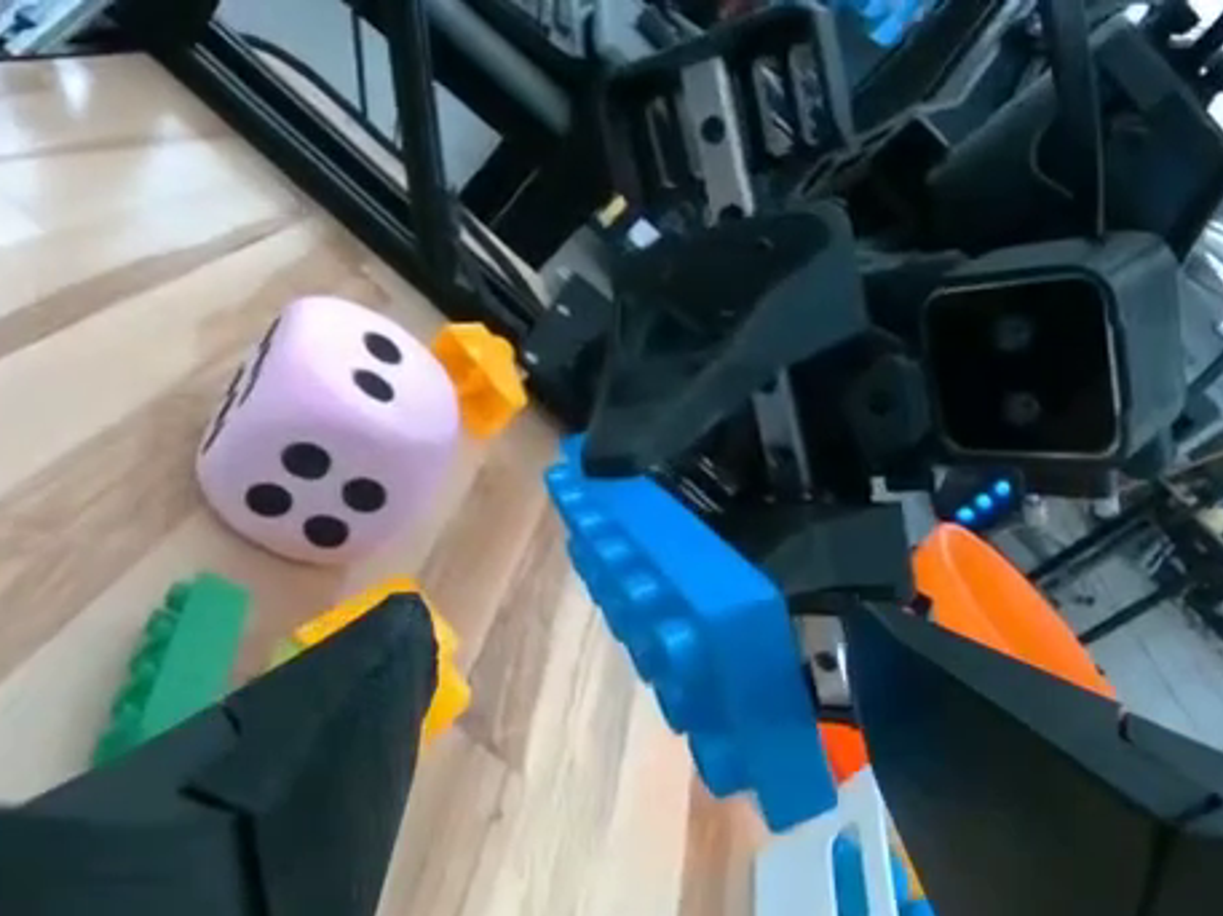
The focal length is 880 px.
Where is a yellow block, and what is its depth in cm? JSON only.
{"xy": [472, 352], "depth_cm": 50.8}
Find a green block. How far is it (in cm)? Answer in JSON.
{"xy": [180, 660], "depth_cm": 25.8}
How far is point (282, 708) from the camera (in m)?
0.074
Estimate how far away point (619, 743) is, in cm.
42.1
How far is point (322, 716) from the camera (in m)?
0.073
